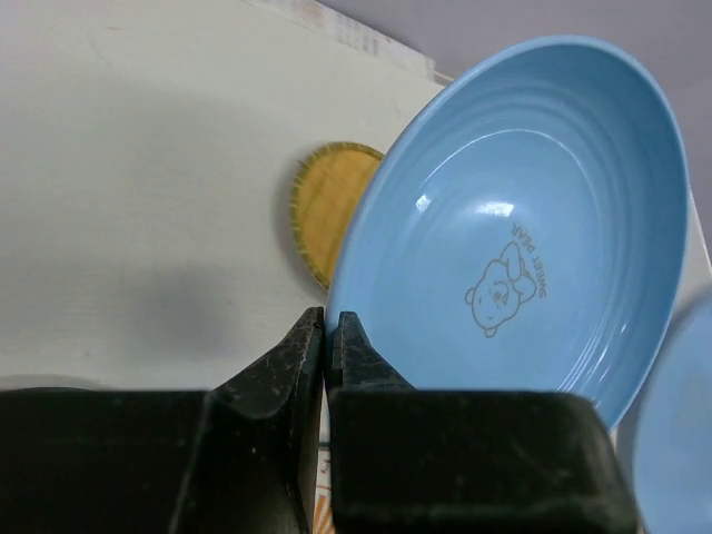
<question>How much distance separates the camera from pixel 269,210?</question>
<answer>417 mm.</answer>
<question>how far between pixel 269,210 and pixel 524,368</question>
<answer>The distance is about 282 mm.</answer>
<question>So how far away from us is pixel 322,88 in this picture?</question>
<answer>It's roughly 486 mm from the lens.</answer>
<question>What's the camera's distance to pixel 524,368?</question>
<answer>210 mm or so.</answer>
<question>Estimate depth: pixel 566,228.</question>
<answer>201 mm or so.</answer>
